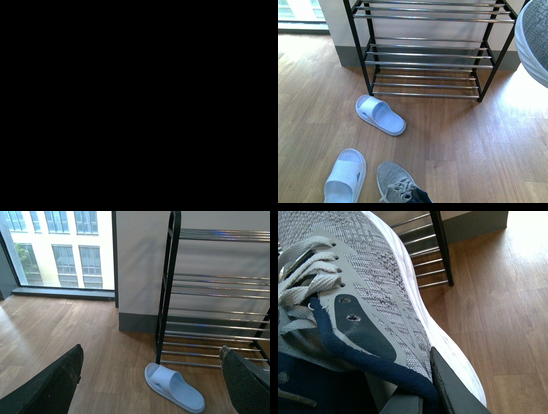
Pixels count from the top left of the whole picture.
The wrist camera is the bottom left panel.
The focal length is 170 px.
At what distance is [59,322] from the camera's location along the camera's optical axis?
96.7cm

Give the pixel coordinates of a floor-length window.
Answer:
(59, 249)

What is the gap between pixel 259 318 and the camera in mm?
767

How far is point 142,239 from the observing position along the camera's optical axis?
1.980 feet

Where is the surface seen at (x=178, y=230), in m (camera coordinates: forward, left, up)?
(0.408, -0.107, 0.205)

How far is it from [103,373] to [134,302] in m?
0.327

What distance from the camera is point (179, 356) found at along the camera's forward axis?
2.499ft

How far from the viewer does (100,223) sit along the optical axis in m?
1.127

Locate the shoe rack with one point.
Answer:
(211, 295)

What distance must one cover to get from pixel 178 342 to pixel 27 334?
78.3 cm

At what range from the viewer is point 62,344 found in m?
0.805

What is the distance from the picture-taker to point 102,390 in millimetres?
614

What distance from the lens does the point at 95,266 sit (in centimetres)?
128.5

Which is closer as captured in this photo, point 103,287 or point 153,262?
point 153,262

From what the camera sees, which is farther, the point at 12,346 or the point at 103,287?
the point at 103,287

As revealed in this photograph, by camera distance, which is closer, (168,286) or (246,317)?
(168,286)

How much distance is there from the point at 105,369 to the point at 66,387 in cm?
64.8

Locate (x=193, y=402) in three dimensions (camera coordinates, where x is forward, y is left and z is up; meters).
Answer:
(0.561, -0.197, -0.292)

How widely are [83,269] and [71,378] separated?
1330mm
